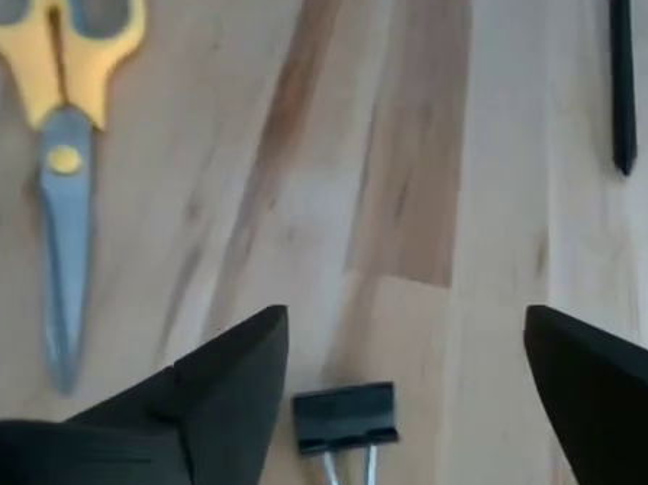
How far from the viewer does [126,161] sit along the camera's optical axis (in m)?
0.185

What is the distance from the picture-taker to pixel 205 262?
0.175 metres

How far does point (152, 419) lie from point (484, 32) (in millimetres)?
249

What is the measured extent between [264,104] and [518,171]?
11.8 cm

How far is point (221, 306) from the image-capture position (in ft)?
0.557

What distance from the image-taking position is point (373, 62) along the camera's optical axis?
222 millimetres

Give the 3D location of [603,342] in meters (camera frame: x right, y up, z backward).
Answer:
(0.050, -0.018, -0.079)

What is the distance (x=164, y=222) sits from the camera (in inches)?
7.03

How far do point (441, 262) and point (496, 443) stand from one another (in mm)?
70

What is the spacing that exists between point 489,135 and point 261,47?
11.2cm

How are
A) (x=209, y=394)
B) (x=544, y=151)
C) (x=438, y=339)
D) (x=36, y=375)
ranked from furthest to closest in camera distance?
(x=544, y=151)
(x=438, y=339)
(x=36, y=375)
(x=209, y=394)

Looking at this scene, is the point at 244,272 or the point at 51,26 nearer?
the point at 244,272

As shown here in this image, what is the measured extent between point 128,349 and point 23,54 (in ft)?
0.391

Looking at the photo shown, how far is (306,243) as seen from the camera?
0.600 feet

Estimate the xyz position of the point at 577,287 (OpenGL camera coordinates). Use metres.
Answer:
(0.109, -0.019, -0.193)

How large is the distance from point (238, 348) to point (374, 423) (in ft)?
0.282

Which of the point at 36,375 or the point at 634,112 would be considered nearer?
the point at 36,375

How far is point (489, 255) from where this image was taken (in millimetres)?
192

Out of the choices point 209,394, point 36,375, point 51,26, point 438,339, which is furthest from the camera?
point 51,26

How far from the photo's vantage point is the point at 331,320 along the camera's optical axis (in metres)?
0.173

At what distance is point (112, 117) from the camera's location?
191mm

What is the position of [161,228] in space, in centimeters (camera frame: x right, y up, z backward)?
(-5.8, 0.5, -17.8)

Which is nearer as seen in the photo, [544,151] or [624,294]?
[624,294]
